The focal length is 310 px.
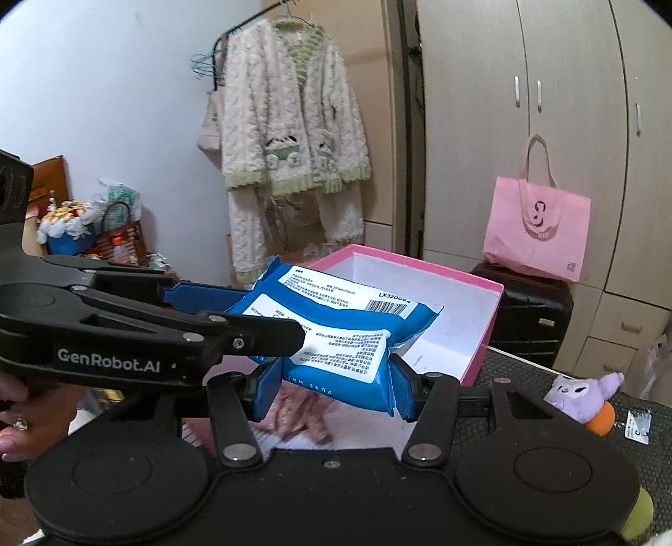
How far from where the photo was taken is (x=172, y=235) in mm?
1344

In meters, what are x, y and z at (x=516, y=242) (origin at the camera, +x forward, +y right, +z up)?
(0.787, 0.536, 0.143)

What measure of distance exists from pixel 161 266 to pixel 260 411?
1133mm

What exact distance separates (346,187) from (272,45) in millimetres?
633

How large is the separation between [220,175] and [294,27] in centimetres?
83.9

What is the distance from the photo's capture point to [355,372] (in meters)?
0.13

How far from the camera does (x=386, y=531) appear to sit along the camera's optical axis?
3.7 centimetres

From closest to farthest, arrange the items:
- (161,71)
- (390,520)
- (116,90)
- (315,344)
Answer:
1. (390,520)
2. (315,344)
3. (116,90)
4. (161,71)

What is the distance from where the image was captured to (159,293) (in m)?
0.17

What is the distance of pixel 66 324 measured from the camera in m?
0.07

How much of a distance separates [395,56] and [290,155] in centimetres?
63.0

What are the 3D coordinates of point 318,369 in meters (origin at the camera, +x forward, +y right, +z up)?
(0.140, -0.006, -0.035)

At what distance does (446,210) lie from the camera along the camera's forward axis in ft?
3.29

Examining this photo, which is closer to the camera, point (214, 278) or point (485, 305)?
point (485, 305)

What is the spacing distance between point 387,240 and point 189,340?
4.194 feet

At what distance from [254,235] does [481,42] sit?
39.76 inches

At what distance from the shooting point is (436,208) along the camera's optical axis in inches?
40.29

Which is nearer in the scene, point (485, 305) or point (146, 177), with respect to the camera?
point (485, 305)

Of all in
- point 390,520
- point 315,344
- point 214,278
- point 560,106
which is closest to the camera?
point 390,520

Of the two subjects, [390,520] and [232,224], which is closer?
[390,520]

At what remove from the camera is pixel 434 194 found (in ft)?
3.30

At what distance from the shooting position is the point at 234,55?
0.74 metres

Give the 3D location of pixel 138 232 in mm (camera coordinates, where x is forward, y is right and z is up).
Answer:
(1067, -770, 239)
